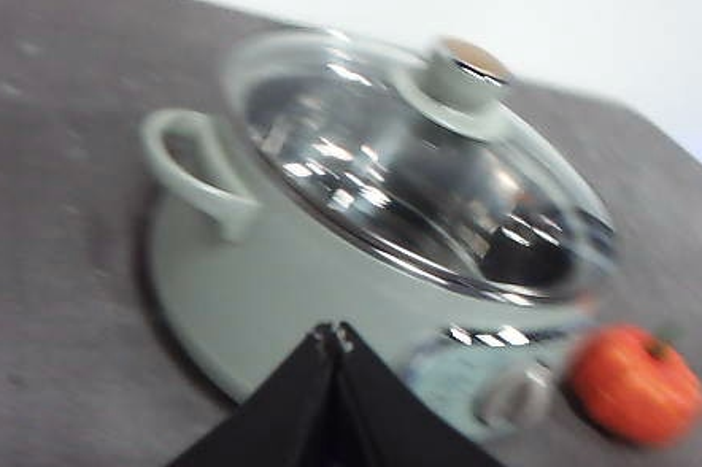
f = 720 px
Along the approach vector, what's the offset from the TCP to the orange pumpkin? About 280 millimetres
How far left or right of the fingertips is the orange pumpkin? Right: 193 millimetres
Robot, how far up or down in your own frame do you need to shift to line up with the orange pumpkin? Down: 201 millimetres
